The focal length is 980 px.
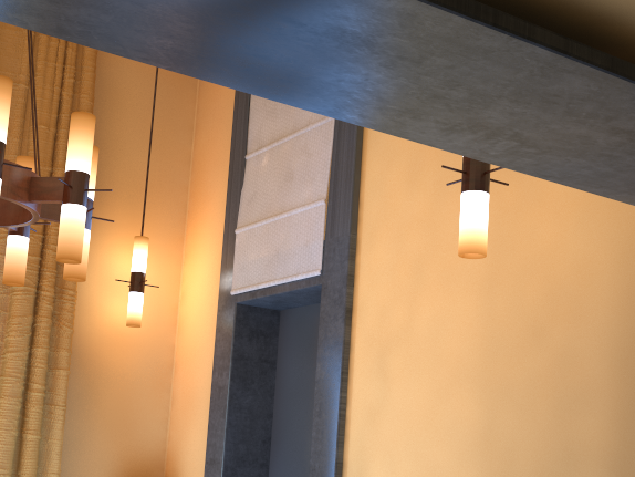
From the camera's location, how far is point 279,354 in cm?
544

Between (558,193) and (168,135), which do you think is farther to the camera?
(168,135)

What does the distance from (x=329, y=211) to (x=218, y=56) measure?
2.73 metres

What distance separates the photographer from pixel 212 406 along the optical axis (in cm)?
537

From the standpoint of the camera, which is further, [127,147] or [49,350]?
[127,147]

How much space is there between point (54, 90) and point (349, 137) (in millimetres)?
1930

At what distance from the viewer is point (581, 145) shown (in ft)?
7.87

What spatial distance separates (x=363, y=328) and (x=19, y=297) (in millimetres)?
2053

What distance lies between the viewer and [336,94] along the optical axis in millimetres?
2176

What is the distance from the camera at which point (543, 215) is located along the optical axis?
3570mm

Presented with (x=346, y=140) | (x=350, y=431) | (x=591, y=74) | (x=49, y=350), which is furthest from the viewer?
(x=49, y=350)

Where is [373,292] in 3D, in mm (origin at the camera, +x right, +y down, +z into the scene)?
(247, 242, 4361)

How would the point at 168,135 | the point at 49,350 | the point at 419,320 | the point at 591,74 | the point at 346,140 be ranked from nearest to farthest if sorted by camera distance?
the point at 591,74
the point at 419,320
the point at 346,140
the point at 49,350
the point at 168,135

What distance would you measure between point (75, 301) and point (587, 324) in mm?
3173

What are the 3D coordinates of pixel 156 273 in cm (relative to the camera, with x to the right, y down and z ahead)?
(-99, 22, 601)

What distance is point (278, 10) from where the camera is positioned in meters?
1.80

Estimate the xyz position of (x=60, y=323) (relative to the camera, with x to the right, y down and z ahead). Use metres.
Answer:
(-1.44, 0.48, 5.44)

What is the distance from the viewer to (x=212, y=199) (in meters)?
5.92

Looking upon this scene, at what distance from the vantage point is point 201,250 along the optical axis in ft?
19.4

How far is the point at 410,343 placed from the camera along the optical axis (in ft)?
13.4

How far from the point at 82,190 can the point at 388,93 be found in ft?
5.29

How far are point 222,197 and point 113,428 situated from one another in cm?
151
